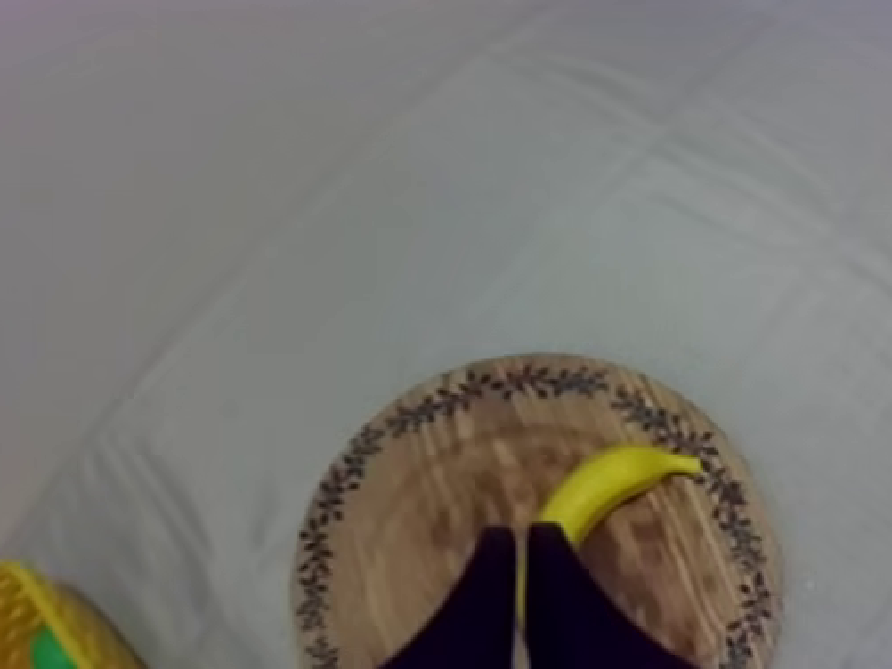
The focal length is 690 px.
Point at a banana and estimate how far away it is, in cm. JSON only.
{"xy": [625, 468], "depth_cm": 45.6}
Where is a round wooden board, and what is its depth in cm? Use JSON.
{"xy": [451, 468], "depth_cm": 49.0}
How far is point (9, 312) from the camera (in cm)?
43.1
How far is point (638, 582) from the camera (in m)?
0.433
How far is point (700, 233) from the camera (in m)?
0.533
